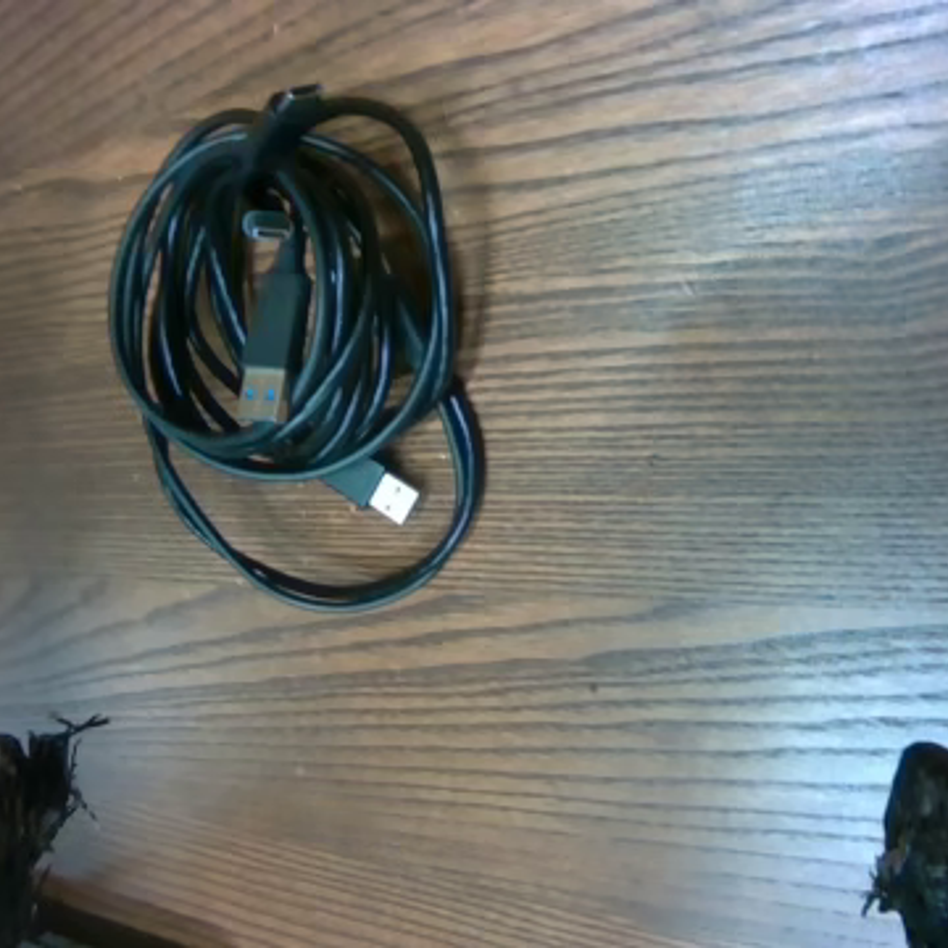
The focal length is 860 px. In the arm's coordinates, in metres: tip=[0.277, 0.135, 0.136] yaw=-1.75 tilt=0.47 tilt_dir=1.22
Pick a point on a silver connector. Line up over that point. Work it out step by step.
Silver connector: at (393, 499)
Where the gripper would land: (740, 431)
Offset right in the image ~ -0.100 m
Offset up in the image ~ -0.034 m
Image right, in the arm's axes = (cos(yaw), sin(yaw)) = (cos(-1.75), sin(-1.75)) = (-0.178, -0.984)
Image up, in the arm's axes = (-sin(yaw), cos(yaw)) = (0.984, -0.178)
Move = offset right * image right + offset up * image up = -0.100 * (-0.178, -0.984) + (-0.034) * (0.984, -0.178) = (-0.016, 0.104) m
New position = tip + move = (0.277, 0.135) + (-0.016, 0.104) = (0.261, 0.239) m
Distance to move = sqrt((-0.016)**2 + 0.104**2) = 0.105 m
Lined up before moving (within 0.02 m)? 0.105 >= 0.02, so no
